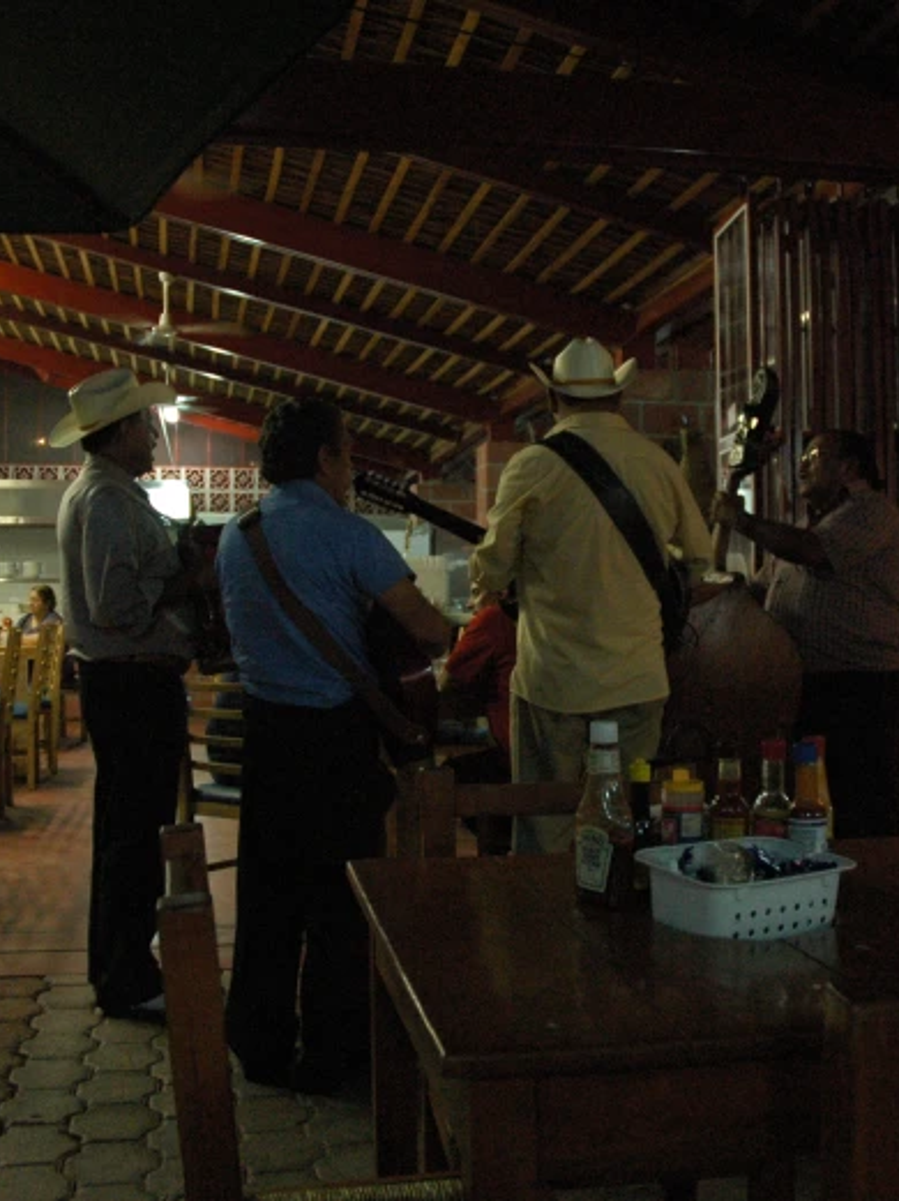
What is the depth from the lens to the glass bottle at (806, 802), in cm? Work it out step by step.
Edges: (809, 738), (809, 853)
True size across the view ≈ 14.8 cm
Size in the image = 853 - 738 = 115 px
Focal length ≈ 1270 px
Depth = focal length * true size / size in the image = 1270 * 14.8 / 115 = 163.4 cm
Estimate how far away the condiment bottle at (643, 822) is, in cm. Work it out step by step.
Edges: (639, 760), (647, 902)
True size across the view ≈ 18.3 cm
Size in the image = sqrt((647 - 639)^2 + (902 - 760)^2) = 142 px
Depth = focal length * true size / size in the image = 1270 * 18.3 / 142 = 163.7 cm
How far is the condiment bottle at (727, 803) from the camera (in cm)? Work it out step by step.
Edges: (729, 755), (729, 839)
True size across the view ≈ 11.0 cm
Size in the image = 839 - 755 = 84 px
Depth = focal length * true size / size in the image = 1270 * 11.0 / 84 = 166.3 cm
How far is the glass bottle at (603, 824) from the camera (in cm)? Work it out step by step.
Edges: (603, 718), (603, 908)
True size across the view ≈ 23.1 cm
Size in the image = 908 - 718 = 190 px
Depth = focal length * true size / size in the image = 1270 * 23.1 / 190 = 154.4 cm
